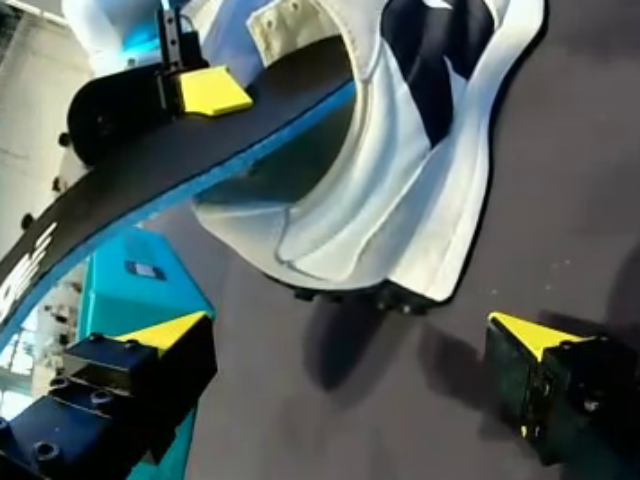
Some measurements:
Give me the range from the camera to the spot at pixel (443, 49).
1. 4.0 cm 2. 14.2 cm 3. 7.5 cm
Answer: 2
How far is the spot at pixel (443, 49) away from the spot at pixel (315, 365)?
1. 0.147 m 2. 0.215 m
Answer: 2
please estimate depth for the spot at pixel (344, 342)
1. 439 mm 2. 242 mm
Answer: 2
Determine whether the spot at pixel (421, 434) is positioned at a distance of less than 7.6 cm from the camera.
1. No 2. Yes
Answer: 1
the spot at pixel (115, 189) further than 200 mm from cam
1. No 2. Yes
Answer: 1
